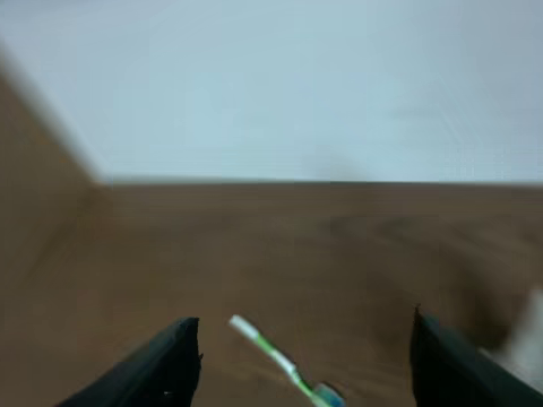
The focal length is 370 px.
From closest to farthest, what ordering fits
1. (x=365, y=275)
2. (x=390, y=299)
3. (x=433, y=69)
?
1. (x=433, y=69)
2. (x=390, y=299)
3. (x=365, y=275)

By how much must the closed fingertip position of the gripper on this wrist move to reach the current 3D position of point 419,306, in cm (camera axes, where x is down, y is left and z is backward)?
(10.3, -19.0, -37.8)

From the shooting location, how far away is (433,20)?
413mm

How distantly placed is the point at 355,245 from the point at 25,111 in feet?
2.007

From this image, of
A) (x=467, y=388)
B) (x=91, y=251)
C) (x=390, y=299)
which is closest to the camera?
(x=467, y=388)

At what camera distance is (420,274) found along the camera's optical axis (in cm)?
50.3

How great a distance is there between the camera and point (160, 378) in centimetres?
7.3

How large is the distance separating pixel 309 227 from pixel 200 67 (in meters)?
0.296

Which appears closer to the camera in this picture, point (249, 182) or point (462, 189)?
point (462, 189)

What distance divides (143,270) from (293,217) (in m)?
0.264

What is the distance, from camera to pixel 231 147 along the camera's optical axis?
25.72 inches

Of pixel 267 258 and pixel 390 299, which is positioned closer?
pixel 390 299

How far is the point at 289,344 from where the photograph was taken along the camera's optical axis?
0.482 m

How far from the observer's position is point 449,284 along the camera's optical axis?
48.2 cm

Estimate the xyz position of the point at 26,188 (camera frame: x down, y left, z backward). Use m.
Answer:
(-0.027, 0.436, -0.682)

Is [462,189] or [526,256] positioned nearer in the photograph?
[526,256]

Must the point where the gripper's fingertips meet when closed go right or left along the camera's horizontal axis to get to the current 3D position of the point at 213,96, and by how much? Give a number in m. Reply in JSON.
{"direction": "left", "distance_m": 0.095}

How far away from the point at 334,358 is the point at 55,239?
56.6 cm

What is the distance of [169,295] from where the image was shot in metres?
0.576

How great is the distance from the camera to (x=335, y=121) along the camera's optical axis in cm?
55.5

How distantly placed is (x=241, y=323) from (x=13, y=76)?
22.07 inches

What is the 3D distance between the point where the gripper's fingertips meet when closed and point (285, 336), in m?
0.421

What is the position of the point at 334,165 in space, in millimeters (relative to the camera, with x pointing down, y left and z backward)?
(-65, -108, -625)

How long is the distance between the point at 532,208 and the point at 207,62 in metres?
0.531

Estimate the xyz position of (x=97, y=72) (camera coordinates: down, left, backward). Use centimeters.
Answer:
(-20.8, 27.5, -60.1)

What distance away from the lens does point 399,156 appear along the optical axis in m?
0.575

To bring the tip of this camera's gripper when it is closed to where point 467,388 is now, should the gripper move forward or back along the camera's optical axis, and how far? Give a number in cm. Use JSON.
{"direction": "back", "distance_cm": 3.4}
